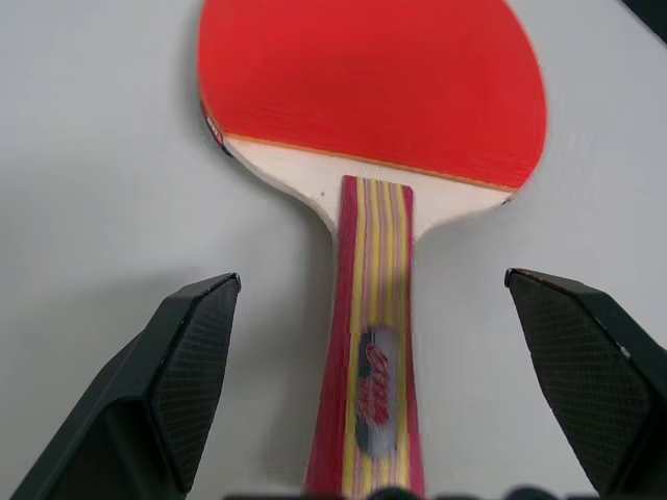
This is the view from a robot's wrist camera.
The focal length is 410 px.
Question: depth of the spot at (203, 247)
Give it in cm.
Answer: 13.3

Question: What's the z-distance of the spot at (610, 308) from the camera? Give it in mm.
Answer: 72

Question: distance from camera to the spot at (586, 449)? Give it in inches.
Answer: 2.9

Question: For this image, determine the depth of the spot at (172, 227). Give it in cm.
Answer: 13.2

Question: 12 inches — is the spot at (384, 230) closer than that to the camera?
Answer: Yes.

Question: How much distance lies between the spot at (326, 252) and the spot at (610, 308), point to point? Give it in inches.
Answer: 3.5

